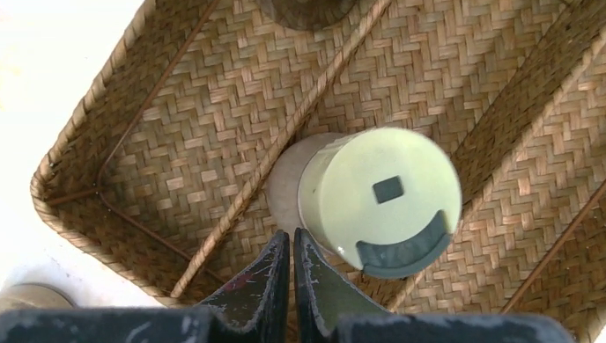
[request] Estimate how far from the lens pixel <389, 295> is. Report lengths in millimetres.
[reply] About 183 mm.
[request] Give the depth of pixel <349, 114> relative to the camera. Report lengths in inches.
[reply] Approximately 8.9 in.
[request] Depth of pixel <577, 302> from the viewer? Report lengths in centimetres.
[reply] Roughly 19.3 cm.
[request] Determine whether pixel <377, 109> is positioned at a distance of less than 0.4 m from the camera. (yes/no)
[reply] Yes.
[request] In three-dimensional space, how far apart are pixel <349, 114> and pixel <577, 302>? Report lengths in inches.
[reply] About 6.2 in apart.
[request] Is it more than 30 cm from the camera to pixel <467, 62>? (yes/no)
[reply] No.
